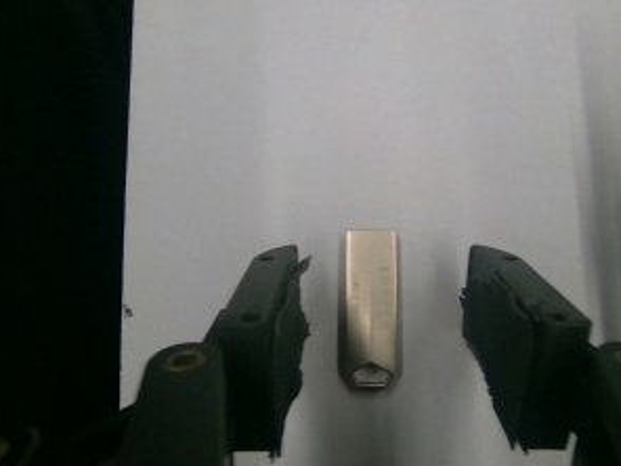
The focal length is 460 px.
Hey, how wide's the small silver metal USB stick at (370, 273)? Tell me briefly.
Approximately 14 millimetres.
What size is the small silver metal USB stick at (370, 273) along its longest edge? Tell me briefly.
38 millimetres or so.
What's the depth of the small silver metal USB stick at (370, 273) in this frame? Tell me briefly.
It's about 114 millimetres away.
